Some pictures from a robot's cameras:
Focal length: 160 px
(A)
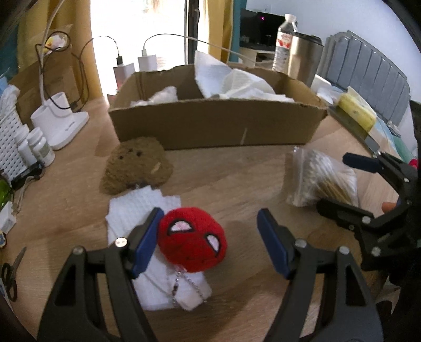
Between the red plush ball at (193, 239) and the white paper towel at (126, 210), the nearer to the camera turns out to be the red plush ball.
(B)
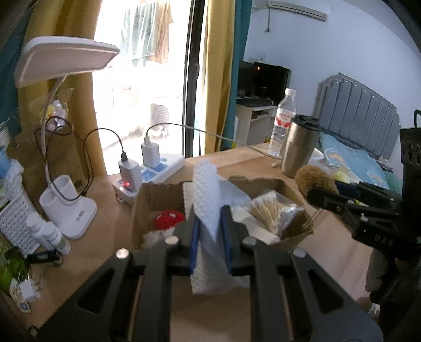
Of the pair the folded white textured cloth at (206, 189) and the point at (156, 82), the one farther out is the point at (156, 82).
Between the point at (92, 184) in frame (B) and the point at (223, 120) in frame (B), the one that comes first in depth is the point at (92, 184) in frame (B).
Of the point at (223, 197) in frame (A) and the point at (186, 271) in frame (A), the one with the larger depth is the point at (223, 197) in frame (A).
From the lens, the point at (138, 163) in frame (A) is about 5.5 in away.
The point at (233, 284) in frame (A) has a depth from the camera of 3.9 in.
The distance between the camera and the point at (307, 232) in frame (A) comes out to 4.9 in.
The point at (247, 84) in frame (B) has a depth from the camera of 61.4 in.
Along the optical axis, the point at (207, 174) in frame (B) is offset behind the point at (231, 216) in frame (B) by 0.9 in.
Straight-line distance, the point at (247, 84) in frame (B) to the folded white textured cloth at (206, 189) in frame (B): 70.0 in.
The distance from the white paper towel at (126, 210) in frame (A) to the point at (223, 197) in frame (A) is 3.4 in.
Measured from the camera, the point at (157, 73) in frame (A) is 8.2 in away.
